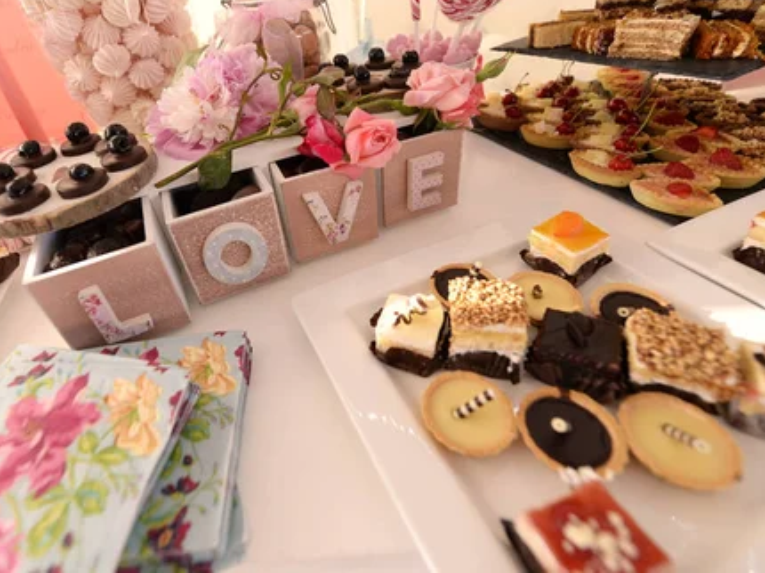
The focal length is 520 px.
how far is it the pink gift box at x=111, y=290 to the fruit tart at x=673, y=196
34.8 centimetres
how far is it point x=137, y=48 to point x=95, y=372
24.7 centimetres
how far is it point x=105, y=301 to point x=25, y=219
5.8 centimetres
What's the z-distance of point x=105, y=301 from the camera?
27.4 centimetres
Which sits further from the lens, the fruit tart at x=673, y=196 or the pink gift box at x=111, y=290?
The fruit tart
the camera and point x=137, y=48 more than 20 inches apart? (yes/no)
No
